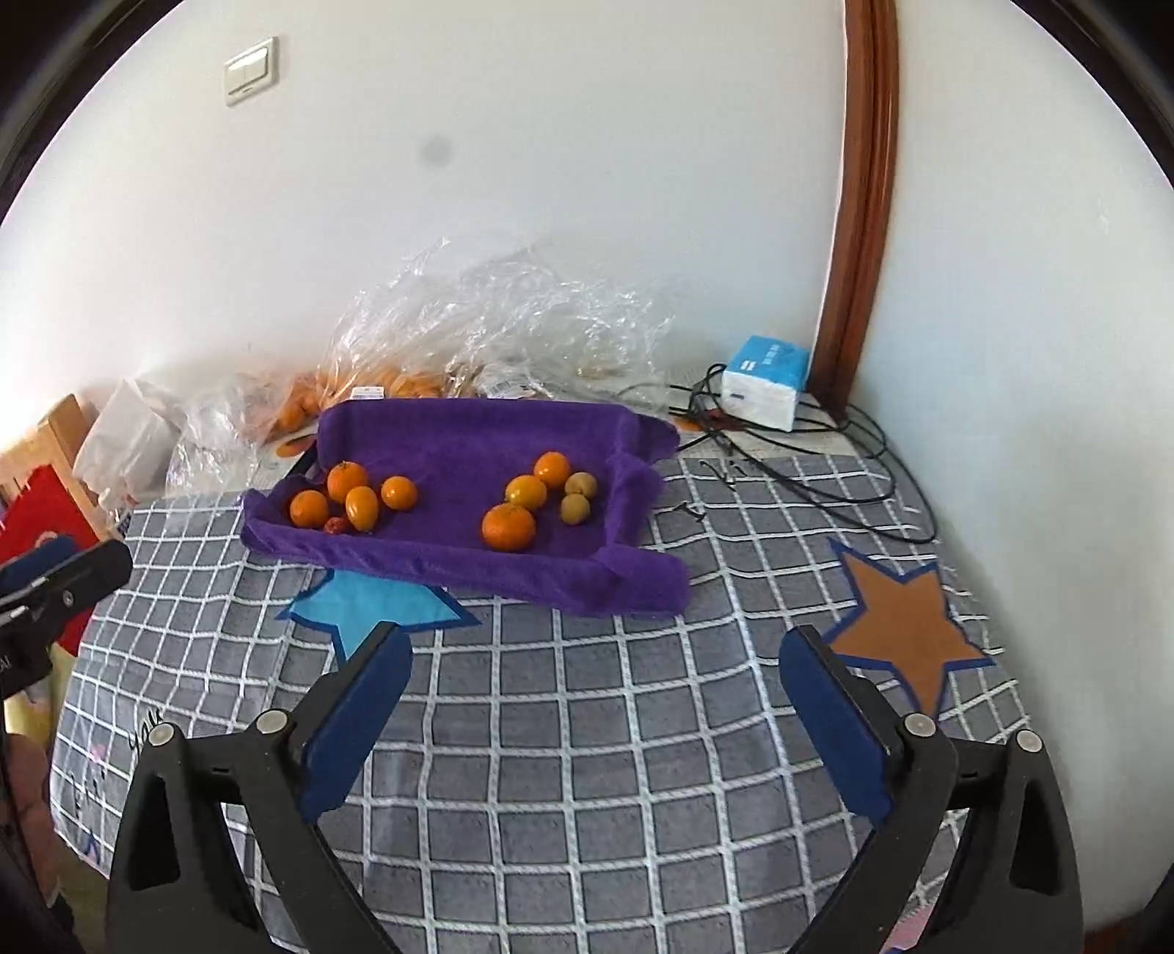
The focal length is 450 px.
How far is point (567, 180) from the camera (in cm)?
44.3
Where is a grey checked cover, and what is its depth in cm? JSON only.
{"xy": [569, 783], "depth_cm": 22.5}
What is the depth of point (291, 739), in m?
0.06
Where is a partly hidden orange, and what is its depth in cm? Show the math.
Location: (507, 525)
Edge pixels: (481, 526), (536, 526)
Apparent span = 536 - 481 = 55 px
Physical span ~ 4.2 cm
Distance from the camera = focal length * physical span / apparent span = 450 * 4.2 / 55 = 34.4 cm
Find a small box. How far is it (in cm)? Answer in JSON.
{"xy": [764, 379], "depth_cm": 46.4}
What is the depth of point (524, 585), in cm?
31.6
